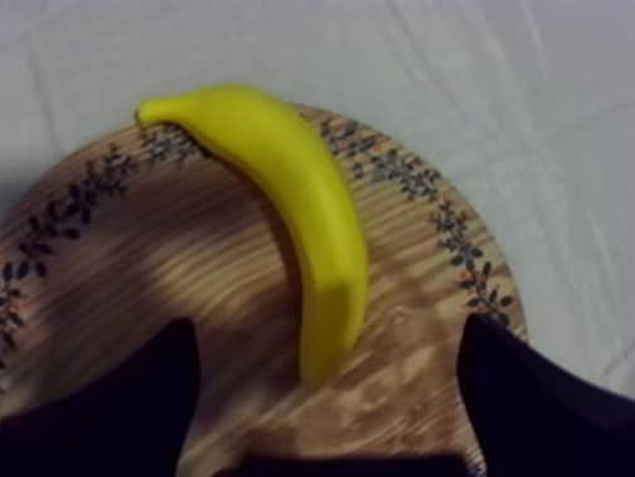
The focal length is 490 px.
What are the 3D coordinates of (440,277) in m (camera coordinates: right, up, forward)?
(0.067, -0.021, 0.263)

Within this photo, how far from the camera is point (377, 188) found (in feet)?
0.83

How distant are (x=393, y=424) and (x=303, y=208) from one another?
0.14 metres

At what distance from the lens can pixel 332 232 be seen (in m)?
0.22

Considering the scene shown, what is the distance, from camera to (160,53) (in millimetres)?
242

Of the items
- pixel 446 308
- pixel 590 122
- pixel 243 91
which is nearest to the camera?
pixel 243 91

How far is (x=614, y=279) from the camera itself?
0.31m

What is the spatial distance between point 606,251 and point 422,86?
176 mm

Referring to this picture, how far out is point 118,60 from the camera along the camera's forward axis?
0.24m

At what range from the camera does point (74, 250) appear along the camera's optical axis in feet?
0.71

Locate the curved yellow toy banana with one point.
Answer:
(303, 216)

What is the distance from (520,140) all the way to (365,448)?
0.694 feet

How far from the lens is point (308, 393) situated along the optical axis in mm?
252

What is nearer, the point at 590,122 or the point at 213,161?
the point at 213,161

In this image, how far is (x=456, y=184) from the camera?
27.8cm

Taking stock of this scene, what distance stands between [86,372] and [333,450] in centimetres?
13.9

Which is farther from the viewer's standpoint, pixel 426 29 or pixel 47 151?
pixel 426 29

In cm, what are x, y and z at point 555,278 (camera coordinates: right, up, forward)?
(15.5, -2.6, 29.2)
